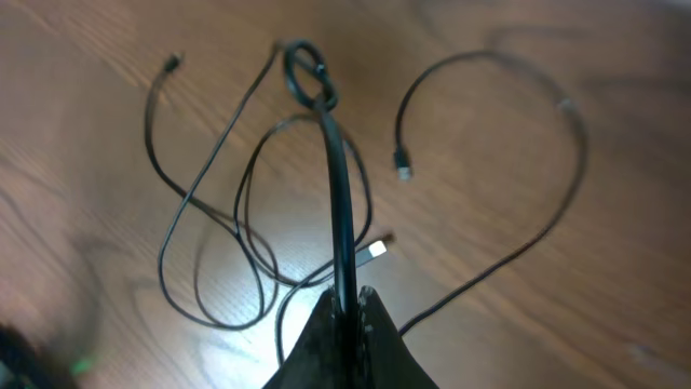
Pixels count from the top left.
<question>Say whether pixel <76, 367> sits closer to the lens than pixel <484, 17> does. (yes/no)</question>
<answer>No</answer>
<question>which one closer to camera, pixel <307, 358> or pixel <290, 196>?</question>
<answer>Pixel <307, 358></answer>
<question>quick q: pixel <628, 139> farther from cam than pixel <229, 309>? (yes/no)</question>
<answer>No</answer>
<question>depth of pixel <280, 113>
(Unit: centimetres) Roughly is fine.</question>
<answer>41 cm</answer>
